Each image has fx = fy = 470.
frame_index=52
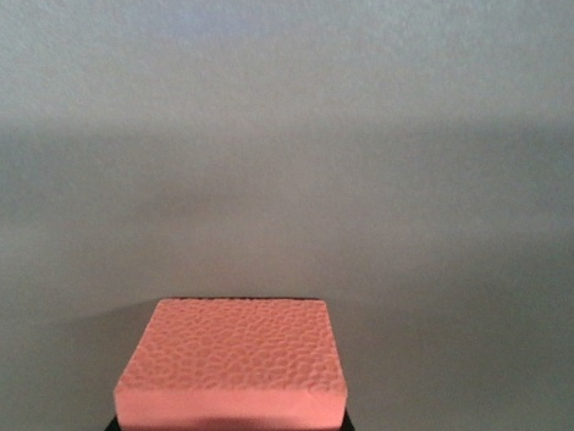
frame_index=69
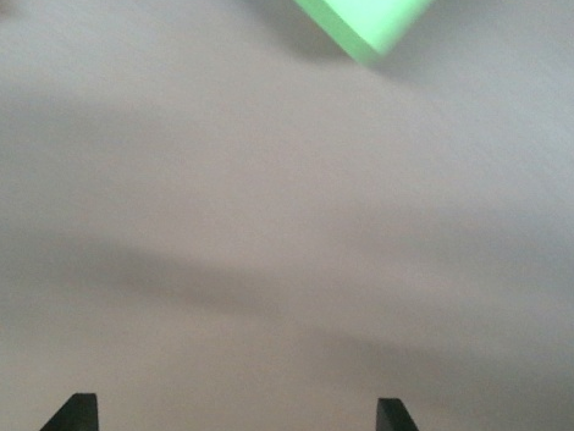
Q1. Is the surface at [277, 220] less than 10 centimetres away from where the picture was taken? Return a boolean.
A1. False

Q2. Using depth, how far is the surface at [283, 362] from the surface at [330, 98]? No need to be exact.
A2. 16 centimetres

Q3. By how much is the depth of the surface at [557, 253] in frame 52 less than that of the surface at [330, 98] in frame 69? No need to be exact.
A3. 9 centimetres

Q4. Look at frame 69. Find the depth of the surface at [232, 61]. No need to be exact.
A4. 26 centimetres

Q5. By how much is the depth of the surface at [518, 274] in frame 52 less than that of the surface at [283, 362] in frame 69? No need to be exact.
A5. 12 centimetres

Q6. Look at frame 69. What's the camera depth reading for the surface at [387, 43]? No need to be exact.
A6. 26 centimetres

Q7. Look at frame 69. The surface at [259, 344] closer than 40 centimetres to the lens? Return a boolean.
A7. True

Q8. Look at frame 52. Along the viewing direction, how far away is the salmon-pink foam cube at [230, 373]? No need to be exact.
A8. 12 centimetres

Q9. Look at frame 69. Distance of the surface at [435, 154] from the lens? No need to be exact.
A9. 27 centimetres

